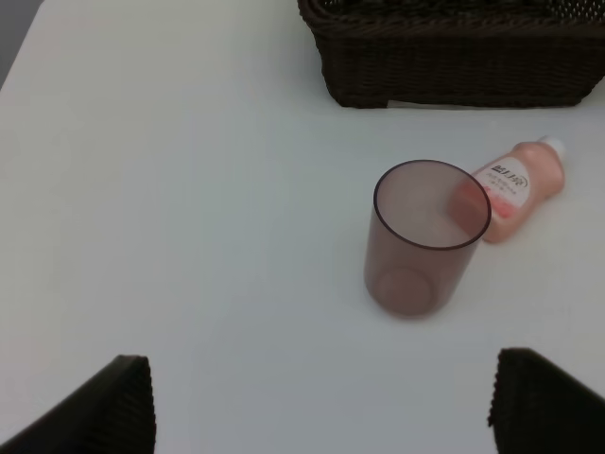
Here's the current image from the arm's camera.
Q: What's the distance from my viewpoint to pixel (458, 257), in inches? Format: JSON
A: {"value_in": 12.7}
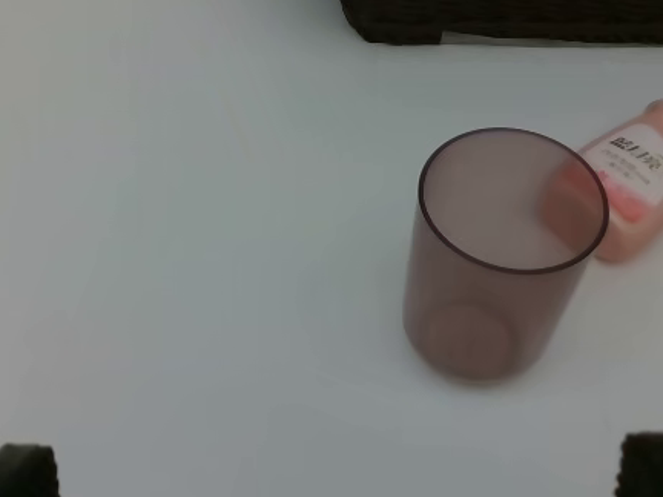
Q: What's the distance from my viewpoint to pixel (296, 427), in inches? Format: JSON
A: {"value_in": 15.0}
